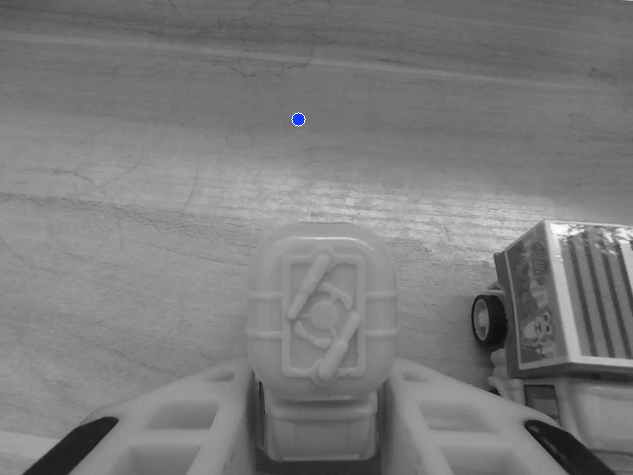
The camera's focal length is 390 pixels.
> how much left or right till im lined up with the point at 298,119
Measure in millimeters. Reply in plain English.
Approximately 8 millimeters left.
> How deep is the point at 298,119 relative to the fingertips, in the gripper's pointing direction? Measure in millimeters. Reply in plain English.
Something like 70 millimeters.
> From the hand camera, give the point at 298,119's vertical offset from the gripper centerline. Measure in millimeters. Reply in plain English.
A correction of 48 millimeters up.
